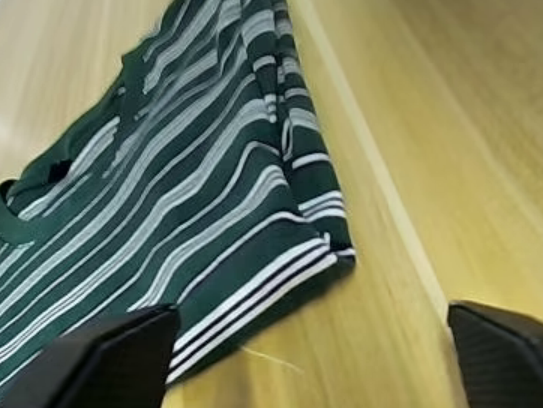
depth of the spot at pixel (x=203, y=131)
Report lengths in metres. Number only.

0.201

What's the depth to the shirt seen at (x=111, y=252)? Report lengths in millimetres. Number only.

209

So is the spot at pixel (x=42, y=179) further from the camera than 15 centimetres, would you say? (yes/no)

yes

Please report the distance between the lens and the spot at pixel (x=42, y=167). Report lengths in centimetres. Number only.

30.5

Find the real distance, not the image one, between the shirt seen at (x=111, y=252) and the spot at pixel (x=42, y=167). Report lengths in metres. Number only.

0.129

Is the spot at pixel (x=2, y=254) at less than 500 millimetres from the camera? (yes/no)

yes

